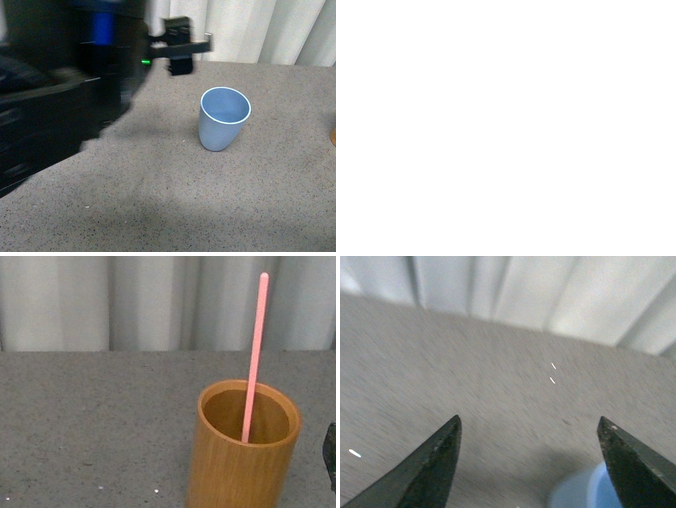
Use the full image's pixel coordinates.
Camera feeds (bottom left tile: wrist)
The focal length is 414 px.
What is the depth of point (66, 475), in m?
0.440
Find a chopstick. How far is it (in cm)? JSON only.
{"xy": [255, 355], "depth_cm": 35.5}
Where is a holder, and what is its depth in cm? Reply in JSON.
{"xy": [243, 479], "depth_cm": 32.0}
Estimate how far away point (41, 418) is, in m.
0.518
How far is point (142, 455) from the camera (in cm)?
46.3
